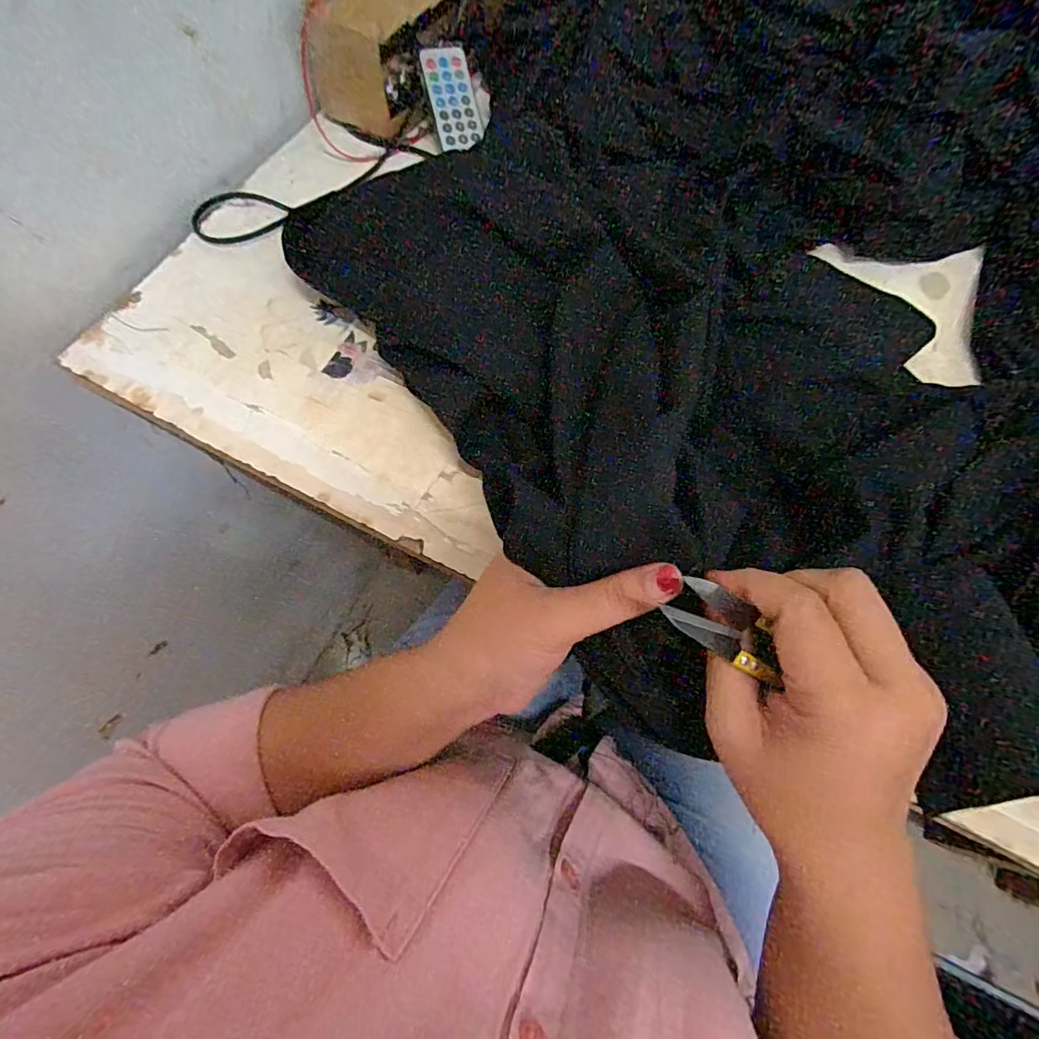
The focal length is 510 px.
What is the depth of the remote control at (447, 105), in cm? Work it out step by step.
Edge pixels: (440, 46), (467, 150)
Actual size across the view ≈ 9.0 cm
Apparent size = √((467 − 440)² + (150 − 46)²) = 107 px
Distance from the camera = focal length × actual size / apparent size = 510 × 9.0 / 107 = 42.9 cm
